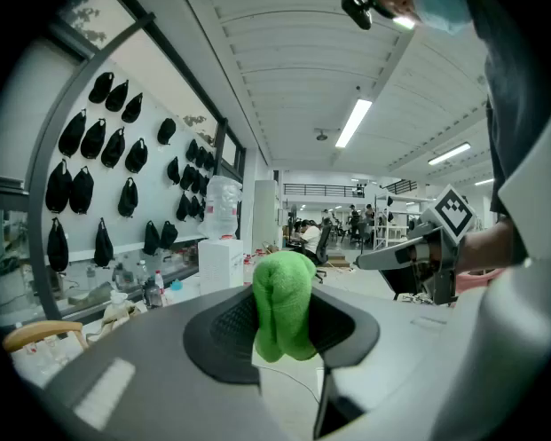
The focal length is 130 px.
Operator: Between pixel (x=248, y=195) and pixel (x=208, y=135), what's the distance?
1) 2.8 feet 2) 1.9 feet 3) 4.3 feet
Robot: 3
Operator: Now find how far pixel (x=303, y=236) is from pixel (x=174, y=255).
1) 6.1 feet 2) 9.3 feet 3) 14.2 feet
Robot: 1
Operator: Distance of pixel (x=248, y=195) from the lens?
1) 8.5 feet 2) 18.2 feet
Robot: 1
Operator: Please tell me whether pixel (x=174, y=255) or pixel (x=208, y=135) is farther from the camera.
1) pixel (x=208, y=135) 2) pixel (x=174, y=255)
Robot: 1
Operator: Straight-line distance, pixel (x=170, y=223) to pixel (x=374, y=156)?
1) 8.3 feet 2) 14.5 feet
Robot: 2
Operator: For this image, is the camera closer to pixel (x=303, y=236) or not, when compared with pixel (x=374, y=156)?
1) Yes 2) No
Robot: 1
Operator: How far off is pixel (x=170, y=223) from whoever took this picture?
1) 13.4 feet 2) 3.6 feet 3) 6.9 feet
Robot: 2
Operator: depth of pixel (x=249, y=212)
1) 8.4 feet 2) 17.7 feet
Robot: 1
